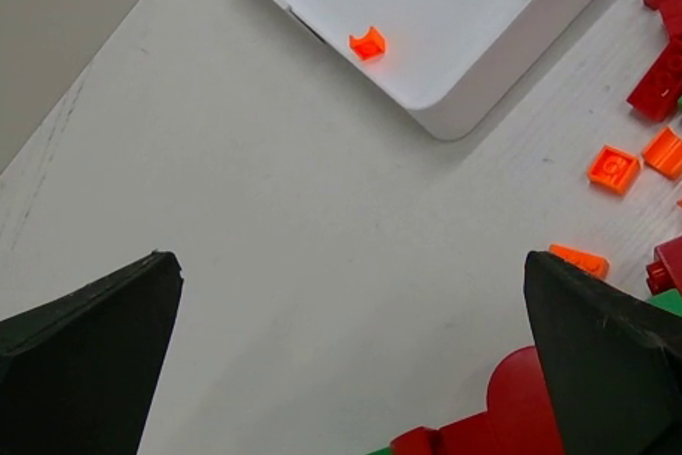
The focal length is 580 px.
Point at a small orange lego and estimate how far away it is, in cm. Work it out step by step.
Pixel: (614, 170)
Edge pixels: (595, 160), (635, 179)
Size in the image = √((635 - 595)² + (179 - 160)²) = 44 px
True size ≈ 1.9 cm
Distance from the camera = focal length · true size / size in the image = 580 · 1.9 / 44 = 25.0 cm
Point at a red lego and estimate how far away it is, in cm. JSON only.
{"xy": [681, 63], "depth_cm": 24.3}
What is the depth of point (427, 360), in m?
0.269
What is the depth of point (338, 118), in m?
0.353
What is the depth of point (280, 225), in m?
0.346
